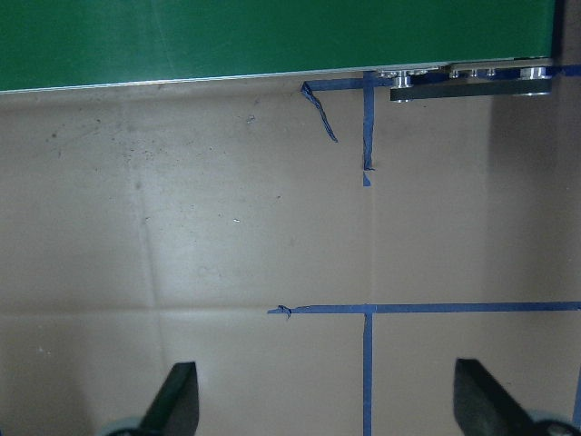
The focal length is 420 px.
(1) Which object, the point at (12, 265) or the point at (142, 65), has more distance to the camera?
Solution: the point at (12, 265)
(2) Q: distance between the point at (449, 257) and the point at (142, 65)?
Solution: 0.351 m
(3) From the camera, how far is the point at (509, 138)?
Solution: 0.413 m
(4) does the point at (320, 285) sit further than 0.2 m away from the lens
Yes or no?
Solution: yes
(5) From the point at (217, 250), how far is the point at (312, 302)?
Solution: 0.121 m
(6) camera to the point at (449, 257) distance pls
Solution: 0.448 m
